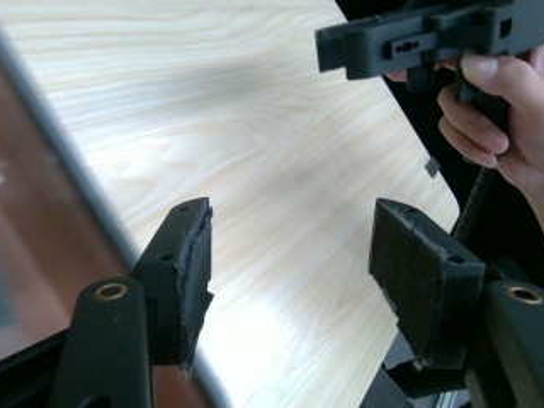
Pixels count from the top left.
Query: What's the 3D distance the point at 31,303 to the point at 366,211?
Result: About 0.324 m.
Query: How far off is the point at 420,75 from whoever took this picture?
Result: About 0.226 m.
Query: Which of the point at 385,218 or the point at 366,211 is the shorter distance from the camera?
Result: The point at 385,218.
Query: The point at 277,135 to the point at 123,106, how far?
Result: About 0.151 m.
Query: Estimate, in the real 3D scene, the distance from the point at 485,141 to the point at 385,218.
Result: About 0.183 m.
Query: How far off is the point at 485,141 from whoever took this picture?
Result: About 0.236 m.
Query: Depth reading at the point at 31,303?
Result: About 0.183 m.
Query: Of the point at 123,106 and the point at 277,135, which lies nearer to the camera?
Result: The point at 123,106.
